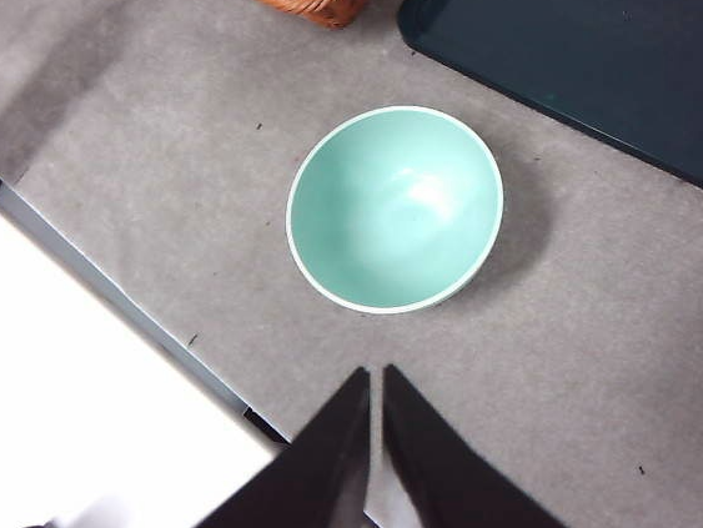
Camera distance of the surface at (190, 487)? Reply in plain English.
The surface at (190, 487) lies at roughly 35.3 cm from the camera.
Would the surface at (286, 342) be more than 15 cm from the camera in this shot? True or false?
True
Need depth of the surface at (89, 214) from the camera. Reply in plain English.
The camera sees the surface at (89, 214) at a depth of 43.8 cm.
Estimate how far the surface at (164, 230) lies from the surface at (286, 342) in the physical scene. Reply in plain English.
A straight line from the surface at (286, 342) to the surface at (164, 230) would be 13.1 cm long.
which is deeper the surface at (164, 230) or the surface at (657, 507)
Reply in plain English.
Out of the surface at (164, 230) and the surface at (657, 507), the one further from the camera is the surface at (164, 230).
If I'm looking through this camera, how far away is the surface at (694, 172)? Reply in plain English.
In camera coordinates, the surface at (694, 172) has a depth of 30.5 cm.
